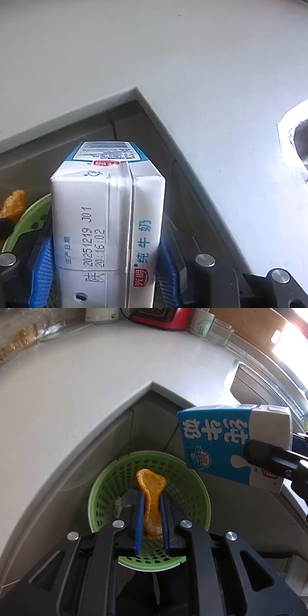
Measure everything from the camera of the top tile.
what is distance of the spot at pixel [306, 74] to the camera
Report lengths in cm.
Close to 29.7 cm.
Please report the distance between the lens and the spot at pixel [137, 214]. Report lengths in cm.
Close to 8.8 cm.
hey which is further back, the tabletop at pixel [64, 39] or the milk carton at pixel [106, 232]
The tabletop is further.
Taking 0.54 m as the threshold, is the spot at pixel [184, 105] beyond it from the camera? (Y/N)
N.
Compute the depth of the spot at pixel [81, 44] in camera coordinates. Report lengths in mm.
It's 318 mm away.
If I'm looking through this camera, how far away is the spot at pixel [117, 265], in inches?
Maybe 3.5 in.
